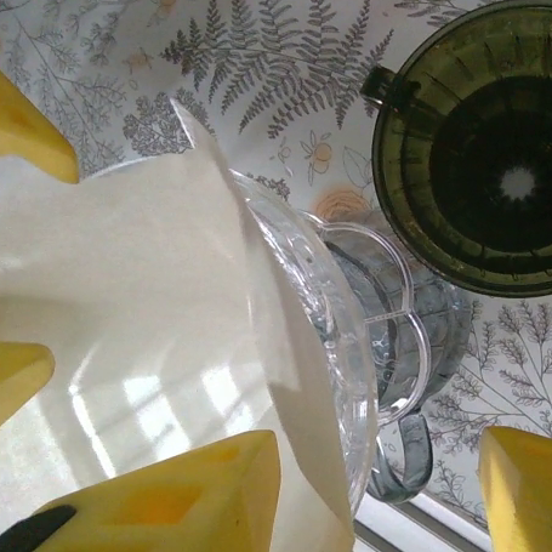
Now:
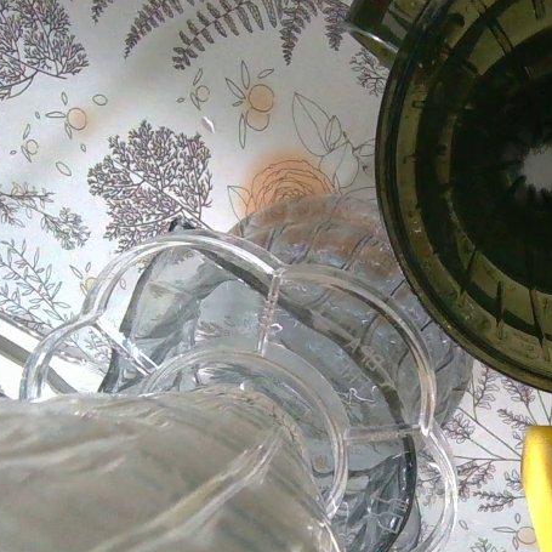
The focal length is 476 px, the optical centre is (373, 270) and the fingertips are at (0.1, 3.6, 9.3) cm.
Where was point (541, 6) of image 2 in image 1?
[469, 73]
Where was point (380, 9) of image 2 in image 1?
[376, 85]
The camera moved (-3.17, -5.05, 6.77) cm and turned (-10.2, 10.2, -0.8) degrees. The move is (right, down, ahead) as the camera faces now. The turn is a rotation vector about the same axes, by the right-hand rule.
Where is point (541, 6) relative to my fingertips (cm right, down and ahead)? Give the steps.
Same point in image 1: (469, 73)
Lens distortion: small
Without the rotation = (469, 73) rotated by (10.2, -10.2, 0.8) degrees = (391, -29)
Disparity in x = 391 - 541 = -150 px
Pixels from centre = 391 - 373 = 18 px
Depth = (focal length * move right - pixels from centre * move ahead) / disparity = (476 * (-3.17) - 18 * 6.77) / (-150) = (-1508.92 - 121.86) / (-150) = -1630.78 / (-150) = 10.9 cm
Right of the camera = (x - centre x) * depth / focal length = (541 - 373) * 10.9 / 476 = 3.8 cm
Down from the camera = (y - centre y) * depth / focal length = (6 - 270) * 10.9 / 476 = -6.0 cm
From the fingertips = (right, down, depth) - fingertips = (3.8, -6.0, 10.9) - (0.1, 3.6, 9.3) = (3.7, -9.6, 1.6) cm
Between the fingers? no
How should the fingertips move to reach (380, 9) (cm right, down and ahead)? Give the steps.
Same point in image 1: (376, 85)
Lens distortion: small
Without the rotation = (376, 85) rotated by (10.2, -10.2, 0.8) degrees = (290, -26)
Disparity in x = 290 - 380 = -90 px
Pixels from centre = 290 - 373 = -83 px
Depth = (focal length * move right - pixels from centre * move ahead) / disparity = (476 * (-3.17) - (-83) * 6.77) / (-90) = (-1508.92 - (-561.91)) / (-90) = -947.01 / (-90) = 10.5 cm
Right of the camera = (x - centre x) * depth / focal length = (380 - 373) * 10.5 / 476 = 0.2 cm
Down from the camera = (y - centre y) * depth / focal length = (9 - 270) * 10.5 / 476 = -5.8 cm
From the fingertips = (right, down, depth) - fingertips = (0.2, -5.8, 10.5) - (0.1, 3.6, 9.3) = (0.1, -9.4, 1.2) cm
Between the fingers? no
